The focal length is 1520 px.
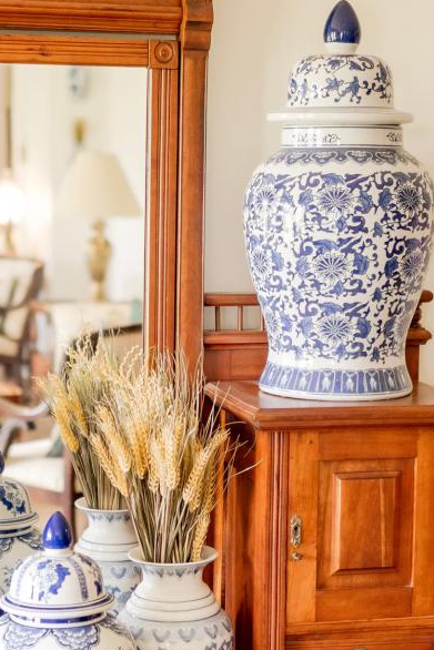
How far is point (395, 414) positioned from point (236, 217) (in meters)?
0.53

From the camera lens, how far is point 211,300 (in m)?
2.68

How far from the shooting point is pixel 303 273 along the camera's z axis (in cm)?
240

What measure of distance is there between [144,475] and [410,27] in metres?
0.96

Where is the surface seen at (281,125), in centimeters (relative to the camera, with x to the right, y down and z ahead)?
(11, -35, 271)

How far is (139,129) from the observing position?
260cm

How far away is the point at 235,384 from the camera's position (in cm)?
264

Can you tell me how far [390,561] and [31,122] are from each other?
925 millimetres

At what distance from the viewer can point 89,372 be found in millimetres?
2532

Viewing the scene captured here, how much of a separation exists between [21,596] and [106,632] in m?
0.14

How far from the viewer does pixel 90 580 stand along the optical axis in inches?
88.9

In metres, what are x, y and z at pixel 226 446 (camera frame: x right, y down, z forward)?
(0.02, 0.20, 2.55)

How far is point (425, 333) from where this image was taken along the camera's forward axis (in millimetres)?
2738

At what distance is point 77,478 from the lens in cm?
258

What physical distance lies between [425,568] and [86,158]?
875 mm

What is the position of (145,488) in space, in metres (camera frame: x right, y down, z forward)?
(-0.11, 0.26, 2.42)

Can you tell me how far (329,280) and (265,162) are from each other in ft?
0.84

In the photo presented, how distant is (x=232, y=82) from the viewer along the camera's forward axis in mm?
2690
